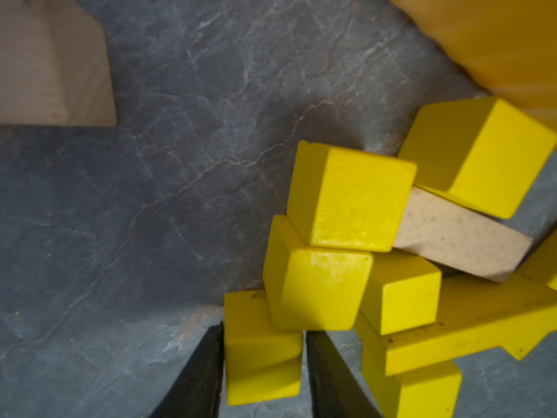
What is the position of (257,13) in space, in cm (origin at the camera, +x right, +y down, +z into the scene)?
(-0.7, -6.3, 7.9)

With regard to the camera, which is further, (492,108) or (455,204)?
(455,204)

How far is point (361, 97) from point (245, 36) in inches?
1.94

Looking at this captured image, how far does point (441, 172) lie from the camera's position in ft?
0.283

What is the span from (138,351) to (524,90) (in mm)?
184

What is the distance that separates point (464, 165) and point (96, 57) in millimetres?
118

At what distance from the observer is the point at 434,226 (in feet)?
0.344

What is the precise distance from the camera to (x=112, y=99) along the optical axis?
7.4cm

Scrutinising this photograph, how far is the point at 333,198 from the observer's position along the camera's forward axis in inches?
2.90

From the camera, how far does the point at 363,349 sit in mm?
140

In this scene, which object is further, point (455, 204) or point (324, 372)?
point (455, 204)

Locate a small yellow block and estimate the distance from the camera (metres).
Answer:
[260, 361], 0.084 metres

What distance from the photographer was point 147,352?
4.28 inches

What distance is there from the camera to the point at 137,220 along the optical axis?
0.090m

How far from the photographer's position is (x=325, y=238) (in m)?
0.076

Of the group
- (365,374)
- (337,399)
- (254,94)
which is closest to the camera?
(337,399)

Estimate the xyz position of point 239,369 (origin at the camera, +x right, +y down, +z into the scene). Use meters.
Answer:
(-0.014, 0.053, 0.083)

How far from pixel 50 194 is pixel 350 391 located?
11.6 centimetres
